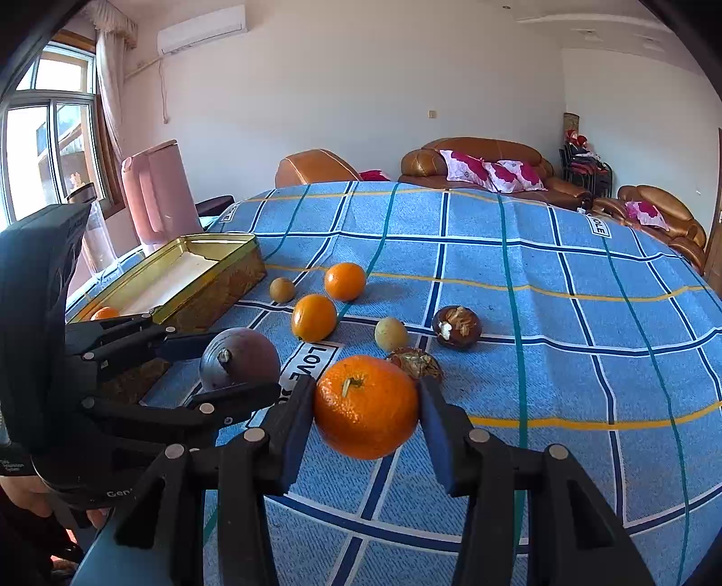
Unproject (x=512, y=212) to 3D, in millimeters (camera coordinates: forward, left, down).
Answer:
(311, -196, -129)

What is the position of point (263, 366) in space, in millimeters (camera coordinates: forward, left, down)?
(147, 57, 31)

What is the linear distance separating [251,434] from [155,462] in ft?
0.11

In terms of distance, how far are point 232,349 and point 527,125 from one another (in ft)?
13.12

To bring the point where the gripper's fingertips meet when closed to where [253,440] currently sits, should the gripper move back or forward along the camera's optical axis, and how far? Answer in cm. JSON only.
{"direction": "back", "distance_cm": 5.8}

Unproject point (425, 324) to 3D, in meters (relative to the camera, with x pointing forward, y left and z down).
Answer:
(0.231, -0.052, 0.012)

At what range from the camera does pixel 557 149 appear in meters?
2.75

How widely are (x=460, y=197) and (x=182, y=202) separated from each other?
18.86 inches

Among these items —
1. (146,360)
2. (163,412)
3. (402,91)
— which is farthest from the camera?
(402,91)

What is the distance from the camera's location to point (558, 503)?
1.67 inches

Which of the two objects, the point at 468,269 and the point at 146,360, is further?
the point at 468,269

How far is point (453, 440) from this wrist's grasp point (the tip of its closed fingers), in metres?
0.06

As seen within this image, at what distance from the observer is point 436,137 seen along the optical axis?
240.4cm

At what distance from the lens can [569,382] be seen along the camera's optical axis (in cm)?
15.7

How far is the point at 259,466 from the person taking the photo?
0.07 metres

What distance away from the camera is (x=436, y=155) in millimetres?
2186

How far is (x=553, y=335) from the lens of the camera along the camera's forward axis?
19.6cm

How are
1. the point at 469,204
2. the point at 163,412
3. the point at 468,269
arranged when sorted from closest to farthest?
the point at 163,412, the point at 468,269, the point at 469,204

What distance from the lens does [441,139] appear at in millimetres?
2366

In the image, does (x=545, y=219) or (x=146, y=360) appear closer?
(x=146, y=360)

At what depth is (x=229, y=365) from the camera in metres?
0.13

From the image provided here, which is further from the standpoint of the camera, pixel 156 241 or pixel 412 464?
pixel 156 241

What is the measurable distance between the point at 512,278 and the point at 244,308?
0.955 ft

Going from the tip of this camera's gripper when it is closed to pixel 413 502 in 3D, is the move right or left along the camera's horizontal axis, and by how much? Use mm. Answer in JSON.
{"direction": "right", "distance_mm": 24}

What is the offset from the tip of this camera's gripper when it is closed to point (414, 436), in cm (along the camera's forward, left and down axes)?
(2.0, -2.8, 3.7)

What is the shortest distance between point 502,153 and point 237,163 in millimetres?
2653

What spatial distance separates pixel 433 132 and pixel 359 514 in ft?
10.03
